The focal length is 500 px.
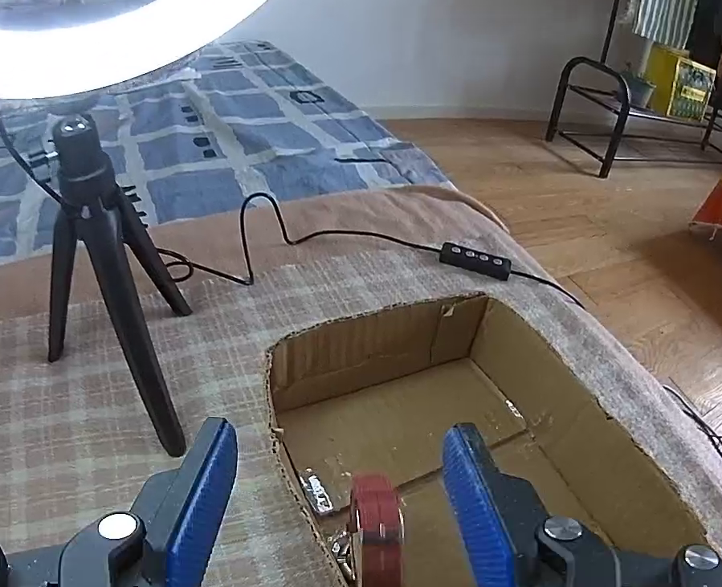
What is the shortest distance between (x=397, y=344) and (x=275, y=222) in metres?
0.225

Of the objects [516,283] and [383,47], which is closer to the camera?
[516,283]

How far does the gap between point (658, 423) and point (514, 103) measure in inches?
73.91

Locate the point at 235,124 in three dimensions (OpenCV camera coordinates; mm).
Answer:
(-199, -275, 750)

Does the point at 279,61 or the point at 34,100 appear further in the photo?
the point at 279,61

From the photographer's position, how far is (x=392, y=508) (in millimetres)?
209

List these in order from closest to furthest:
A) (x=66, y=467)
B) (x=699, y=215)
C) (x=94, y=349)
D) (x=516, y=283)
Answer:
(x=66, y=467), (x=94, y=349), (x=516, y=283), (x=699, y=215)

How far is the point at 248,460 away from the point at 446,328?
157 mm

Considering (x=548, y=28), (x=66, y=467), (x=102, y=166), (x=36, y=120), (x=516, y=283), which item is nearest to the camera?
(x=102, y=166)

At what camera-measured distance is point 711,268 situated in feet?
4.006

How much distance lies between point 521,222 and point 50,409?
1.185 m

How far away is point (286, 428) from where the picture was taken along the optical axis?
0.299 m

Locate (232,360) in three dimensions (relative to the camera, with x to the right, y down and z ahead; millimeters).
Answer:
(-92, 48, 346)

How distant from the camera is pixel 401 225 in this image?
1.683 feet

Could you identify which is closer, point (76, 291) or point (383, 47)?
point (76, 291)

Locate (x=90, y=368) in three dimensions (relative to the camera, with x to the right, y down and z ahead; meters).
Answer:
(-0.197, 0.055, 0.321)

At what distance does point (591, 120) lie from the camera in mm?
2037

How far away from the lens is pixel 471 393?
1.099 feet

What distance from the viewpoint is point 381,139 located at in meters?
0.758

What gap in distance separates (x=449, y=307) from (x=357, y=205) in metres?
0.244

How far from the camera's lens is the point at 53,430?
0.899 ft

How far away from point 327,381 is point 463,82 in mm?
1761

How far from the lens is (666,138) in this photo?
2.198m
